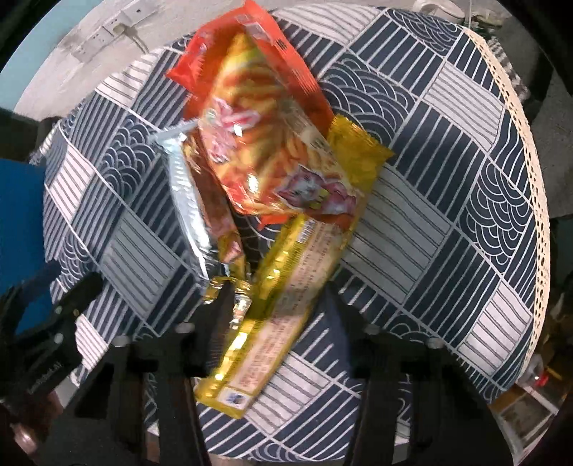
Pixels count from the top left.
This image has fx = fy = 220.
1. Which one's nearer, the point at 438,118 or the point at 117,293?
the point at 438,118
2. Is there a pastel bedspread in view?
no
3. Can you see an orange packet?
yes
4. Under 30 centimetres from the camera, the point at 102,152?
yes
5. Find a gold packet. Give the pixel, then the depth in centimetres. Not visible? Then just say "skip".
283,298, 11.2 centimetres
